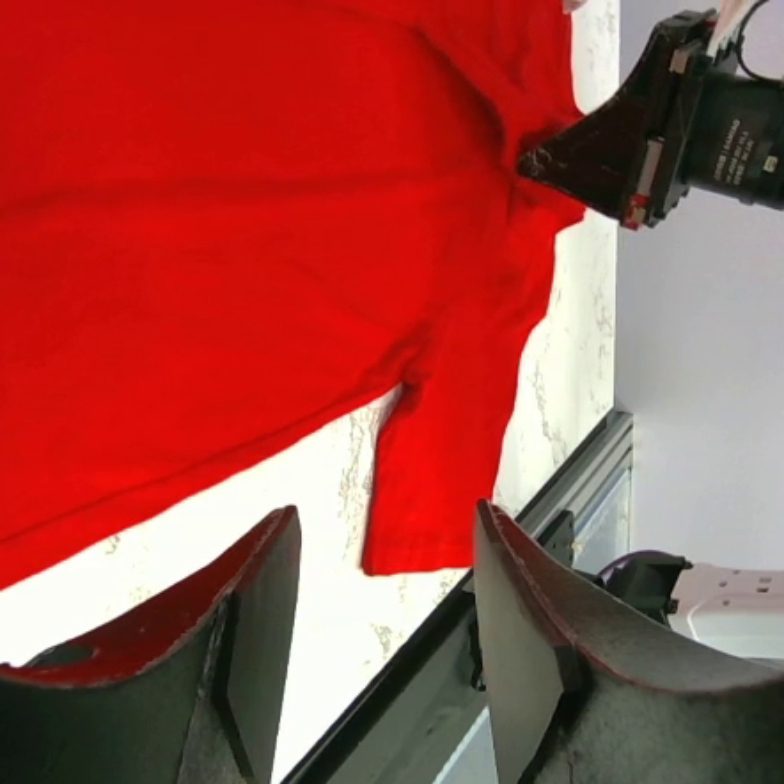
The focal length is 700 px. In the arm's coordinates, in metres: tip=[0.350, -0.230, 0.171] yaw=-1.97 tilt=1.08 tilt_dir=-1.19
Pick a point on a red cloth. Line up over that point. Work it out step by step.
Red cloth: at (128, 243)
Where the gripper would land: (21, 427)
Offset right in the picture ≈ 0.047 m
Offset up in the picture ≈ 0.064 m
Picture right, in the arm's axes = (cos(yaw), sin(yaw)) = (cos(-1.97), sin(-1.97)) = (-0.389, -0.921)
Picture up, in the arm's axes = (-sin(yaw), cos(yaw)) = (0.921, -0.389)
Move = offset right · picture right + offset up · picture up = 0.047 · (-0.389, -0.921) + 0.064 · (0.921, -0.389) = (0.041, -0.068) m
Goal = tip + move = (0.350, -0.230) + (0.041, -0.068) = (0.391, -0.298) m
Length of the move = √(0.041² + (-0.068)²) = 0.079 m
Already lined up (within 0.02 m)? 0.079 ≥ 0.02, so no
